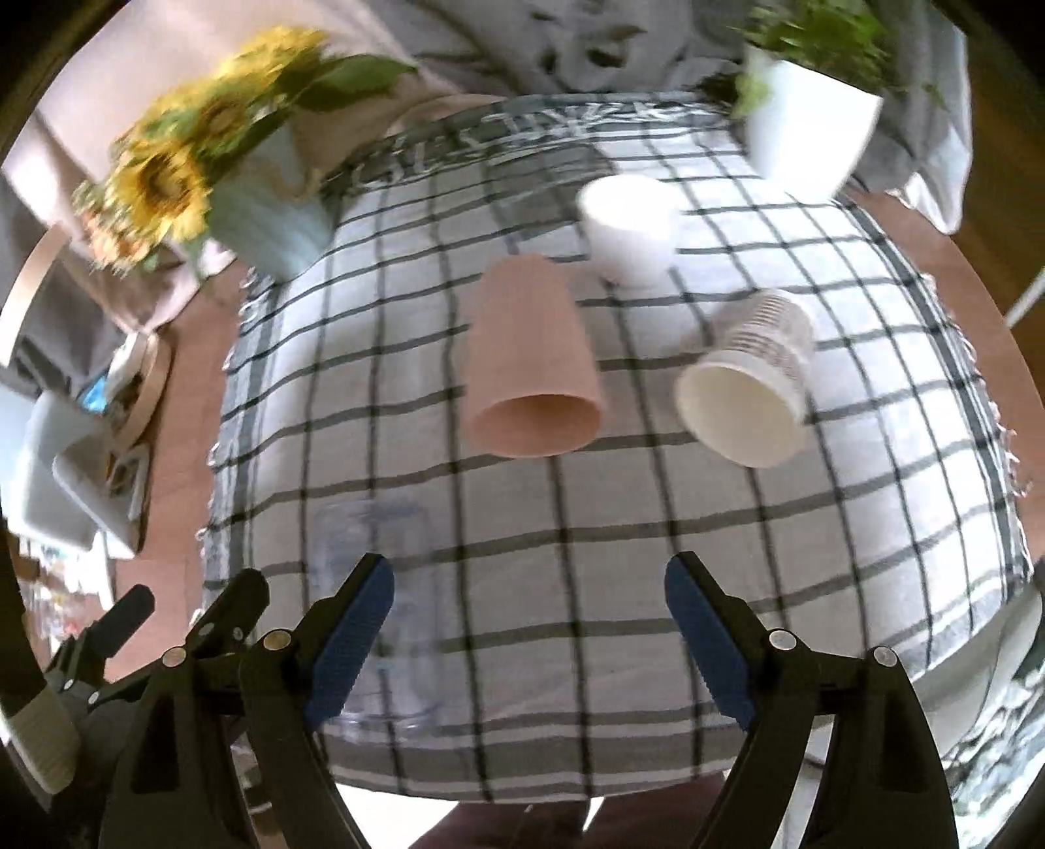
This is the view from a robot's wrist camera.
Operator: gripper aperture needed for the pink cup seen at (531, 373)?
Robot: roughly 6.4 centimeters
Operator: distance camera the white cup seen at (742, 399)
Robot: roughly 18.3 centimeters
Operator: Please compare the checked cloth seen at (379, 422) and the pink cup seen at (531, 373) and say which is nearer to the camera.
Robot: the pink cup
